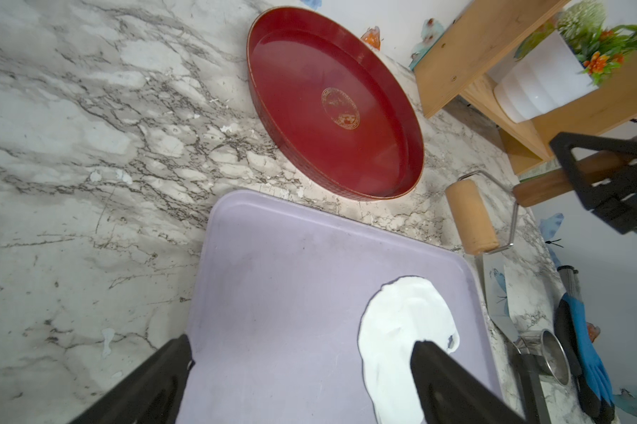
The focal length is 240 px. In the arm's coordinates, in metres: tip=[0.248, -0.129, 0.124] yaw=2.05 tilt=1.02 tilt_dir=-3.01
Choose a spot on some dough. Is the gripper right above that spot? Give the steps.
Dough: pixel (404, 319)
Spot straight below the gripper: (230, 347)
Gap right in the image ≈ 0.193 m
Gap up in the image ≈ 0.024 m
Image right, in the arm's axes = (cos(yaw), sin(yaw)) = (cos(2.05), sin(2.05)) = (-0.461, 0.887)
Image up, in the arm's axes = (-sin(yaw), cos(yaw)) = (-0.887, -0.461)
Move = gap right · image right + gap up · image up = 0.193 · (-0.461, 0.887) + 0.024 · (-0.887, -0.461) = (-0.110, 0.160) m
Target = tip + move = (0.248, -0.129) + (-0.110, 0.160) = (0.138, 0.031) m
Distance to move = √((-0.110)² + 0.160²) = 0.194 m
Lined up (within 0.02 m)? 0.194 ≥ 0.02, so no
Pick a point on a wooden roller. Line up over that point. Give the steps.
Wooden roller: pixel (471, 217)
Spot straight below the gripper: (230, 347)
Gap right in the image ≈ 0.279 m
Gap up in the image ≈ 0.139 m
Image right, in the arm's axes = (cos(yaw), sin(yaw)) = (cos(2.05), sin(2.05)) = (-0.461, 0.887)
Image up, in the arm's axes = (-sin(yaw), cos(yaw)) = (-0.887, -0.461)
Move = gap right · image right + gap up · image up = 0.279 · (-0.461, 0.887) + 0.139 · (-0.887, -0.461) = (-0.252, 0.183) m
Target = tip + move = (0.248, -0.129) + (-0.252, 0.183) = (-0.004, 0.054) m
Distance to move = √((-0.252)² + 0.183²) = 0.311 m
Lined up before moving (within 0.02 m)? 0.311 ≥ 0.02, so no
